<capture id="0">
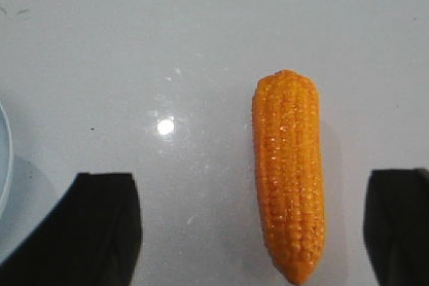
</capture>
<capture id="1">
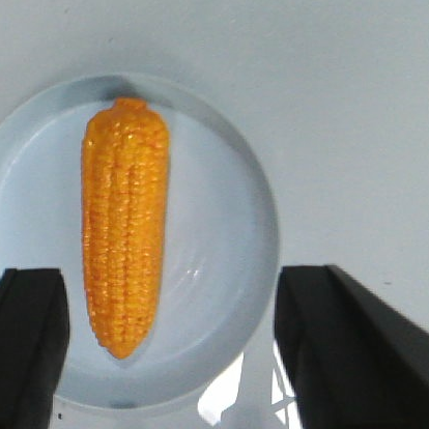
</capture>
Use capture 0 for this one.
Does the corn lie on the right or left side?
right
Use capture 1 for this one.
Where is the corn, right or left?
left
